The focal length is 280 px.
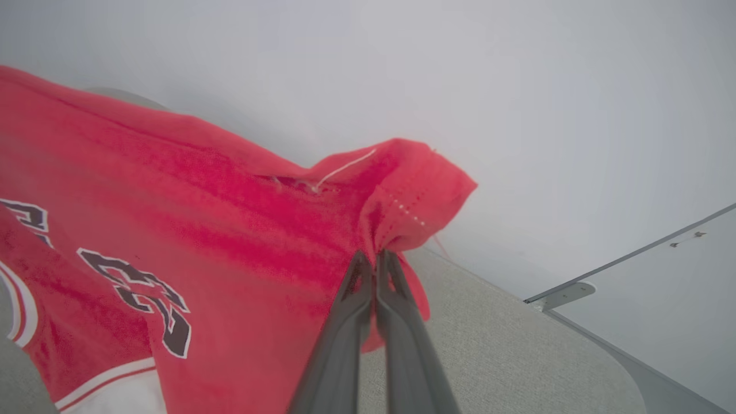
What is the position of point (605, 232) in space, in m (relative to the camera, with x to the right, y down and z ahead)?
(0.394, 0.043, 0.454)

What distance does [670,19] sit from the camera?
24.2 centimetres

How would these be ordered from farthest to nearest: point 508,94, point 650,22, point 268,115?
1. point 268,115
2. point 508,94
3. point 650,22

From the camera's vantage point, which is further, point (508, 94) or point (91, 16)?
point (91, 16)

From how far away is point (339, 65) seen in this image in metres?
0.43

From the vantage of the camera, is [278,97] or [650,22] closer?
[650,22]

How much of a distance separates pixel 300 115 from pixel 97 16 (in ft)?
1.54

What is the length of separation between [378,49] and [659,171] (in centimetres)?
40.4

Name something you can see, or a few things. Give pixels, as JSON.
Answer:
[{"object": "garment", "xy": [241, 230]}]

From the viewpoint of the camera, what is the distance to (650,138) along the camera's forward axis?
12.93 inches

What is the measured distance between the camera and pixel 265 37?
446 millimetres

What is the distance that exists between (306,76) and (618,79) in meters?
0.42

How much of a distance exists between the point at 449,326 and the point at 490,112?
11.64 inches

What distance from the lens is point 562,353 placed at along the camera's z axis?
38.1 cm

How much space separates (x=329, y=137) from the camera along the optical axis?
0.56 meters

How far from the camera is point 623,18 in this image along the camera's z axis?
0.848 feet

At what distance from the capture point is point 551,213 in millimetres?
473

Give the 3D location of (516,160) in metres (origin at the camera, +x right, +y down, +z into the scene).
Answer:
(0.228, -0.070, 0.427)
